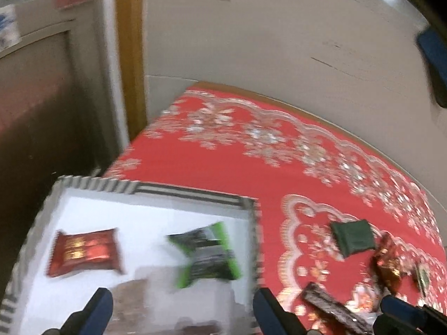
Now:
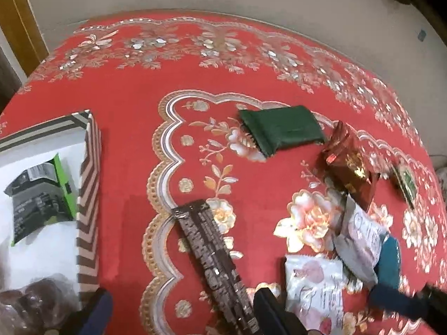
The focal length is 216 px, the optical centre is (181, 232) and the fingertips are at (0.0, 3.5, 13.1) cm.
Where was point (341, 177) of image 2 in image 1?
[383, 275]
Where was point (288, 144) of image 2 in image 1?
[356, 250]
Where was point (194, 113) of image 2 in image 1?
[304, 217]
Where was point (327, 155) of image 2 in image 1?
[378, 260]
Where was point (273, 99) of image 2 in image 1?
[348, 212]
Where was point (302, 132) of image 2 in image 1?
[364, 242]
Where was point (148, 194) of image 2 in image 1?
[279, 272]
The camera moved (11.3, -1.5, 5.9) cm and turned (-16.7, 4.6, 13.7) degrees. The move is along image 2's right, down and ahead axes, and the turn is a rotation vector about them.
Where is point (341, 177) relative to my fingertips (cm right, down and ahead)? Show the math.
Same point in image 1: (383, 275)
Lens distortion: too large to triangulate
Estimated depth ≈ 15.5 cm
Right of the camera ≈ 14.8 cm
Down from the camera ≈ -5.1 cm
From the fingertips = (right, down, depth) − fingertips = (14.8, -5.1, 15.5) − (0.0, 3.5, 13.1) = (14.8, -8.6, 2.4) cm
If I closed now, would that point be between the fingertips? no
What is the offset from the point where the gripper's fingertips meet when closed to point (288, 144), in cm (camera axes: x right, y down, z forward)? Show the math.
Same point in image 1: (356, 250)
Lens distortion: too large to triangulate
Estimated depth ≈ 17.0 cm
Right of the camera ≈ 9.9 cm
Down from the camera ≈ -8.1 cm
From the fingertips = (right, down, depth) − fingertips = (9.9, -8.1, 17.0) − (0.0, 3.5, 13.1) = (9.9, -11.6, 3.9) cm
If I closed now, would that point be between the fingertips? no
